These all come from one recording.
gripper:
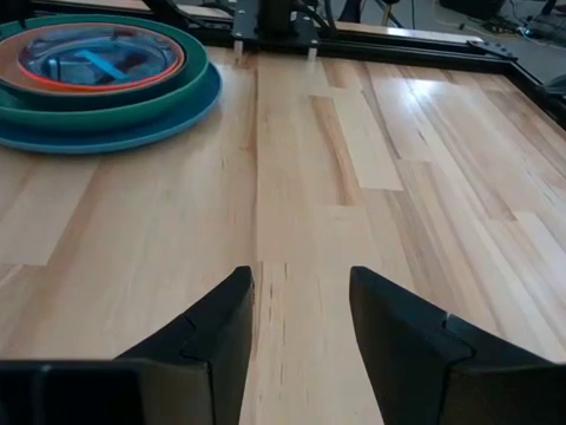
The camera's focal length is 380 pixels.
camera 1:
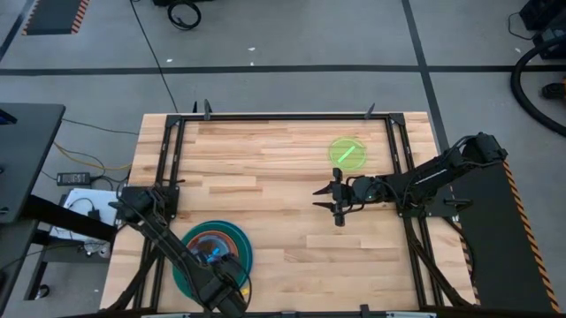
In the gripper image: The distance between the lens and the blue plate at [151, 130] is 345mm.
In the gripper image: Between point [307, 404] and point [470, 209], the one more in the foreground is point [307, 404].
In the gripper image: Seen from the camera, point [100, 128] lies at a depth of 326mm.
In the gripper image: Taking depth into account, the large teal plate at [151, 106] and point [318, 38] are 322mm apart.
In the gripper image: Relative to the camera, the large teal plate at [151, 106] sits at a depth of 338mm.
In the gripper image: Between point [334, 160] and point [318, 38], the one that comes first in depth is point [334, 160].
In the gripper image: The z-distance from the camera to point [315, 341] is 233mm.
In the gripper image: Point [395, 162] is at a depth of 391mm.
